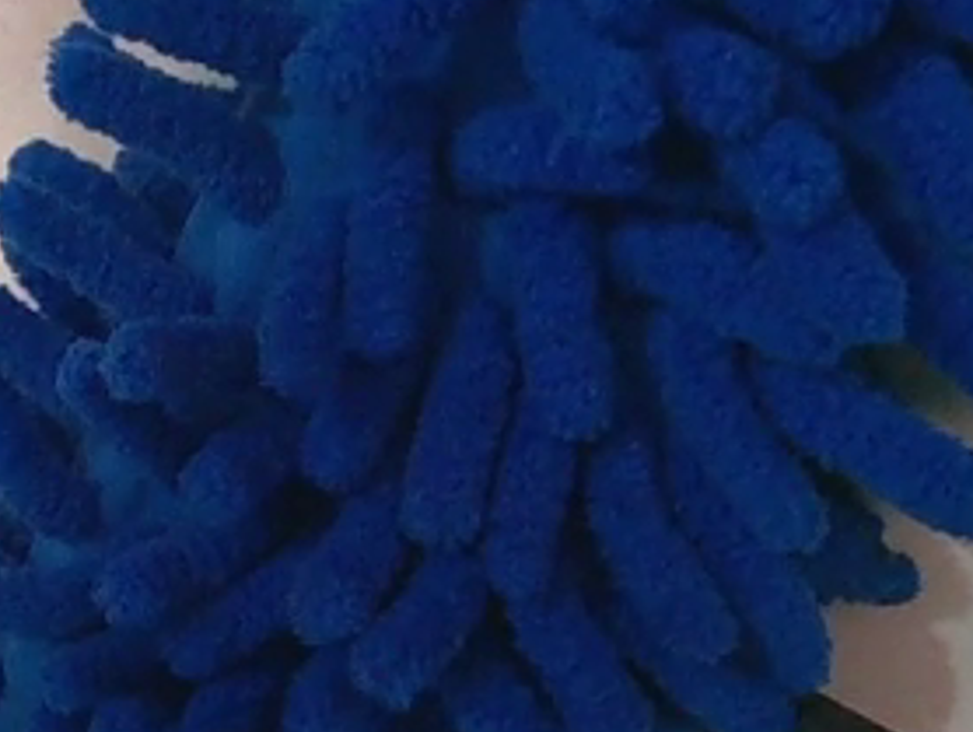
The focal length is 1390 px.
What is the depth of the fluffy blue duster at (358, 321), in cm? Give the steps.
Real size ≈ 8.6 cm
Edge pixels: (54, 60), (795, 697)
Size in the image = sqrt((795 - 54)^2 + (697 - 60)^2) = 977 px
Depth = focal length * real size / size in the image = 1390 * 8.6 / 977 = 12.2 cm
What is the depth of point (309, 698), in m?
0.124
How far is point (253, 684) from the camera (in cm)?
12.8
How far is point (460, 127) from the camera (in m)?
0.111
